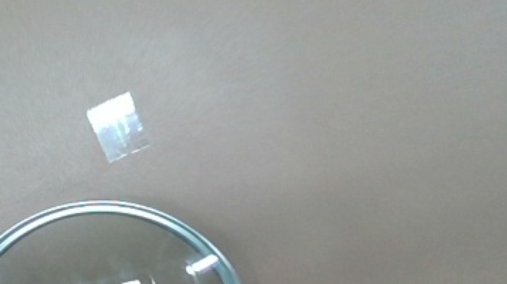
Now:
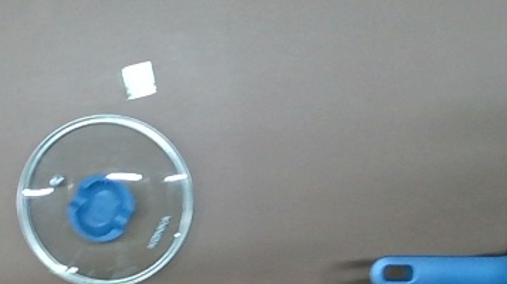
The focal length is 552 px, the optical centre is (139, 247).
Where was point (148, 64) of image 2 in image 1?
[128, 98]
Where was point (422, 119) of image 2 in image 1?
out of view
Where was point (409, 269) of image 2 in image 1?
out of view
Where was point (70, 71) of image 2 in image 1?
out of view
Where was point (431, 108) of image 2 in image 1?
out of view
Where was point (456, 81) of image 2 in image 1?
out of view
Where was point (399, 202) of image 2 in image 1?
out of view
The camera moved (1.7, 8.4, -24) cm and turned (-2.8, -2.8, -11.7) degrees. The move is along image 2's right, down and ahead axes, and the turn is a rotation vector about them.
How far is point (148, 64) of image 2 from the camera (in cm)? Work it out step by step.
Match in image 1: (128, 98)
Lens distortion: small
With the camera's turn undone = (128, 98) rotated by (2.8, 2.8, 11.7) degrees = (189, 72)
Shift in x = 189 − 148 = 41 px
Pixels from centre = 189 − 139 = 50 px
Depth = (focal length × move right − pixels from centre × move ahead) ÷ shift = (552 × 1.7 − 50 × (-24)) ÷ 41 = (938.4 − (-1200)) ÷ 41 = 2138.4 ÷ 41 = 52.2 cm
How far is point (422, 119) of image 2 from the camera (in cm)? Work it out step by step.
Match in image 1: out of view, so can't triangulate
Estimated depth ≈ 53.5 cm
